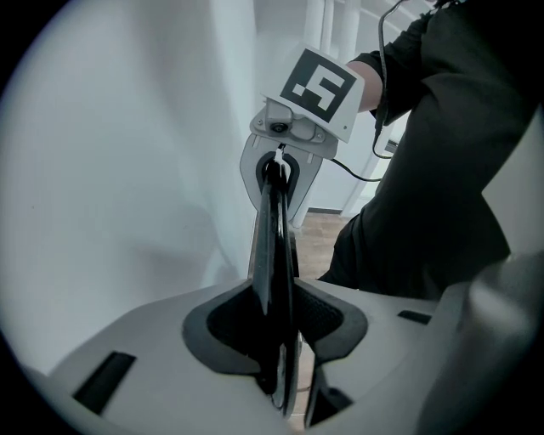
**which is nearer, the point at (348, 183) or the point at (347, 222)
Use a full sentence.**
Comparing how far the point at (348, 183) and the point at (347, 222) are from the camera, the nearer is the point at (348, 183).

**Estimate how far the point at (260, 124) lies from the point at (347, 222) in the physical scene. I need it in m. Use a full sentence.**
Between the point at (347, 222) and the point at (260, 124), the distance is 1.79 metres.

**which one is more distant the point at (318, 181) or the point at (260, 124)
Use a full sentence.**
Between the point at (318, 181) and the point at (260, 124), the one lying at greater depth is the point at (318, 181).

